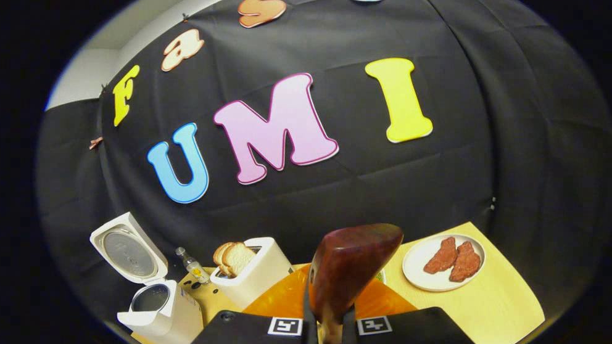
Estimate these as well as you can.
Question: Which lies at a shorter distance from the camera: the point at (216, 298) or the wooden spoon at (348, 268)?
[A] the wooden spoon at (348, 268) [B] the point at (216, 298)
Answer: A

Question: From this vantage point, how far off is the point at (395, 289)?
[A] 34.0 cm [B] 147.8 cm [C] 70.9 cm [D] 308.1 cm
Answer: A

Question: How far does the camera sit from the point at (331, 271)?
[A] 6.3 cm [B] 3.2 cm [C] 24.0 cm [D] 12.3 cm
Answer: A

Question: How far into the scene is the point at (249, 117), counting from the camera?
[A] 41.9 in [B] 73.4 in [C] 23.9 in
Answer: C

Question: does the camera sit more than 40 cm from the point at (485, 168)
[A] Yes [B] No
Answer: A

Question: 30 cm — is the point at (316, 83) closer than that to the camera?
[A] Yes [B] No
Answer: B

